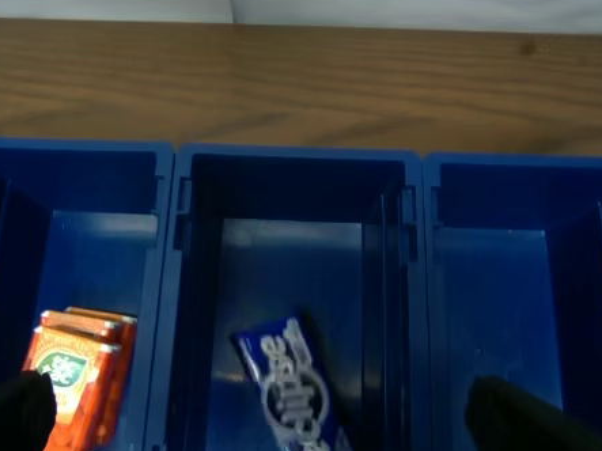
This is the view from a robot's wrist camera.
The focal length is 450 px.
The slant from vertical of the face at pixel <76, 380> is 85 deg.
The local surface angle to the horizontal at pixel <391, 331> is 88 deg.
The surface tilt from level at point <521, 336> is 2 deg.
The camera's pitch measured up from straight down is 16 deg.
